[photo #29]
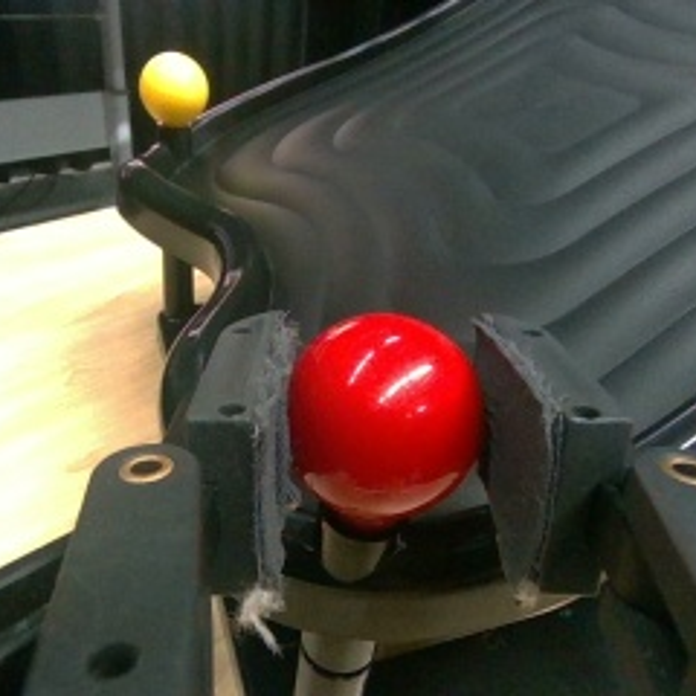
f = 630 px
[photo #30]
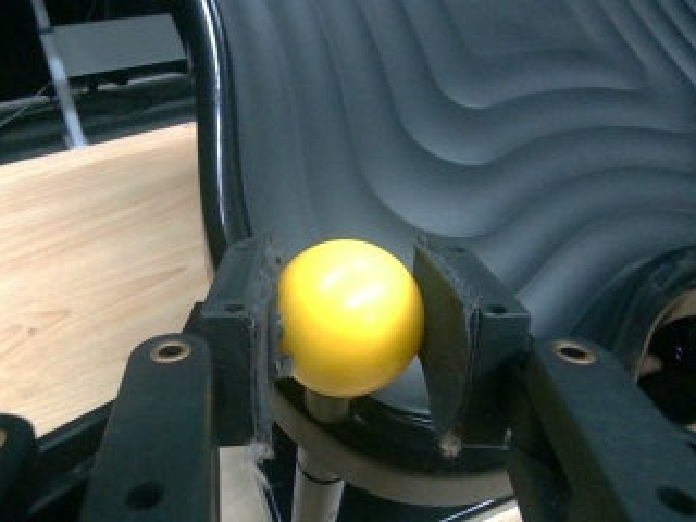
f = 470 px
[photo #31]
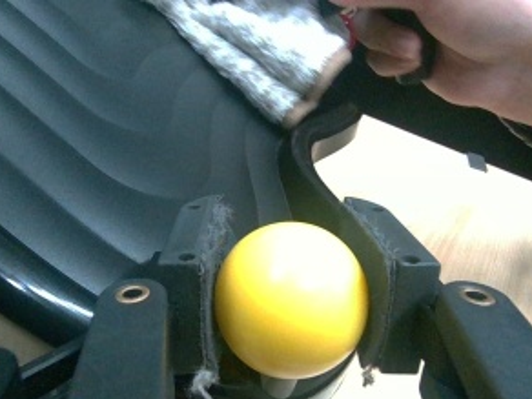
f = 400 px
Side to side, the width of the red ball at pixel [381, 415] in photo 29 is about 31 millimetres.
